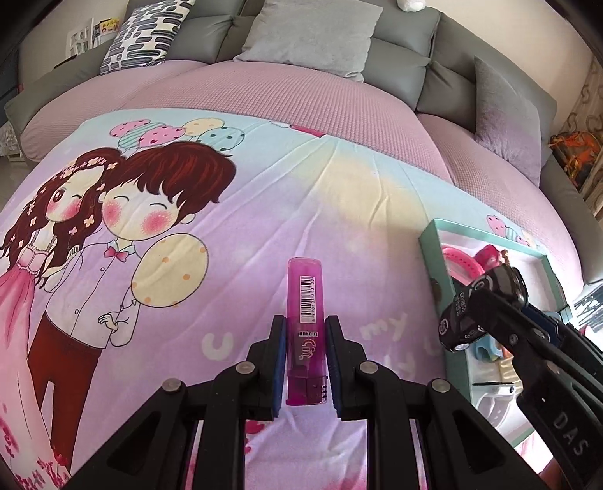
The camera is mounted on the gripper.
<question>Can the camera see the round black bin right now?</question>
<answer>no</answer>
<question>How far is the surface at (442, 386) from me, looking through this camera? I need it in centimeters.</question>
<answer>6.0 centimetres</answer>
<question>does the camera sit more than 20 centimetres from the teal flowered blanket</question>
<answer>no teal flowered blanket in this image</answer>
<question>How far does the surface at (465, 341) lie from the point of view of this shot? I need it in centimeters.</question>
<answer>11.6 centimetres</answer>
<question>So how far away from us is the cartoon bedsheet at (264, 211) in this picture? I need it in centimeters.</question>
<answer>20.4 centimetres</answer>
